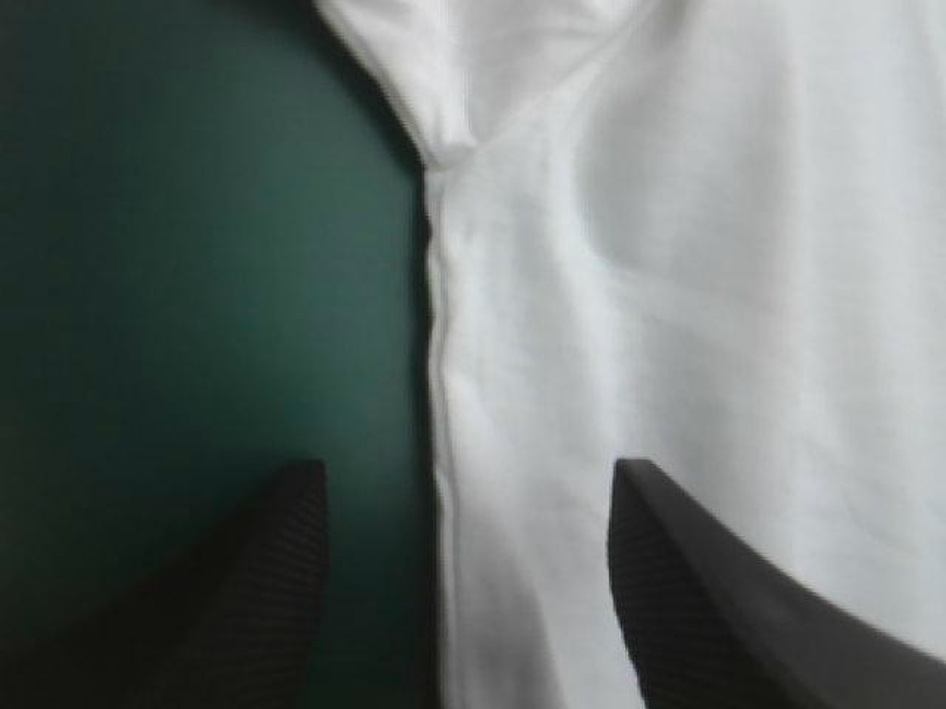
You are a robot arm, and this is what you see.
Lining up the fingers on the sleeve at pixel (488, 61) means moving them 0.3 cm right and 6.8 cm up.
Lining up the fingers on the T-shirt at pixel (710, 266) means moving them 5.2 cm right and 2.6 cm up.
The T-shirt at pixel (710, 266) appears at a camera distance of 16.0 cm.
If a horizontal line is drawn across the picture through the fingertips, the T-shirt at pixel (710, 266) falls above it.
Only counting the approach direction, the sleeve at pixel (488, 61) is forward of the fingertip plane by 5.8 cm.
